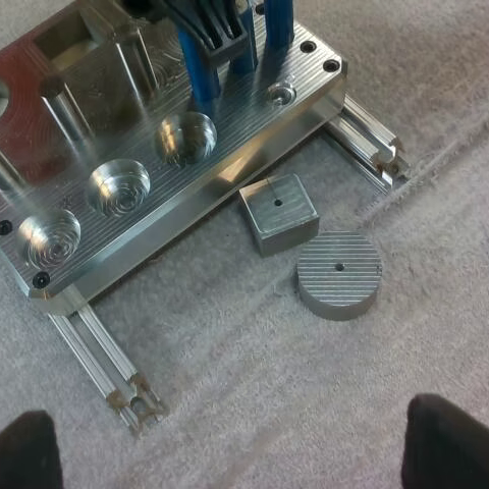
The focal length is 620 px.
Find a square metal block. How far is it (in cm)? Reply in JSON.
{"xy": [283, 218], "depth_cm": 38.9}
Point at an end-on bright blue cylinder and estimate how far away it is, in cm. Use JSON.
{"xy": [279, 35], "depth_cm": 40.0}
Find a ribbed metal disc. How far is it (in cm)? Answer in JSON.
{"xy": [340, 265], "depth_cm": 37.3}
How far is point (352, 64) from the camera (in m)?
0.465
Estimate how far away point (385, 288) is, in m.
0.390
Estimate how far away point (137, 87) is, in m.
0.405
